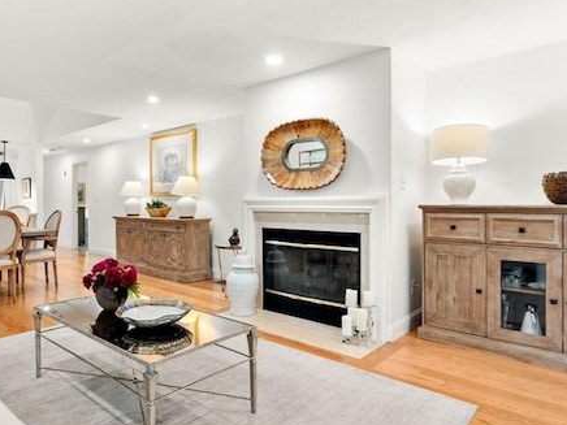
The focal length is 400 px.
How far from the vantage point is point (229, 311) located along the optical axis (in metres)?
4.03

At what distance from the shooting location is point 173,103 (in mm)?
4834

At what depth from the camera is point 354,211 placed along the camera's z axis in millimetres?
3459

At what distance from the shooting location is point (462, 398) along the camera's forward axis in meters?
2.47

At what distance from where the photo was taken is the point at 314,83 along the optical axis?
3726mm

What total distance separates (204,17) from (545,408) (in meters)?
3.05

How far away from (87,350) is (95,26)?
2.32 m

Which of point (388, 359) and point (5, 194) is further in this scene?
point (5, 194)

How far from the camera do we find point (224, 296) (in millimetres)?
4622

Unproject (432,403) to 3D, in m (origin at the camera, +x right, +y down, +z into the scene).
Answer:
(0.80, 1.04, 2.36)

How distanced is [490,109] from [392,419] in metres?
2.68

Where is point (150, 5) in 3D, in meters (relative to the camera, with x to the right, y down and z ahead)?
(-0.84, -1.30, 2.42)

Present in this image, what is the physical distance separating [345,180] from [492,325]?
5.03 feet

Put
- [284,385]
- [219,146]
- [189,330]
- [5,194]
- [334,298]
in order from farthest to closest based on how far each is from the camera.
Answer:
[5,194] > [219,146] > [334,298] > [284,385] > [189,330]

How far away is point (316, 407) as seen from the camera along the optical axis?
224 centimetres

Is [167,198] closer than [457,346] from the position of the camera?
No

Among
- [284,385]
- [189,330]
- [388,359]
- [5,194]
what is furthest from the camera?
[5,194]

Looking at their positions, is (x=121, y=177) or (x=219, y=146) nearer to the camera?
(x=219, y=146)

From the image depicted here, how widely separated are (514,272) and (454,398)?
1.19 metres

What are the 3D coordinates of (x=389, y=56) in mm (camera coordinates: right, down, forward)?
(827, -1246, 3301)

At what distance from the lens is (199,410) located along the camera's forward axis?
2138mm

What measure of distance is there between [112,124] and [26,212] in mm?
2246

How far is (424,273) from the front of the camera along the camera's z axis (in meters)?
3.46
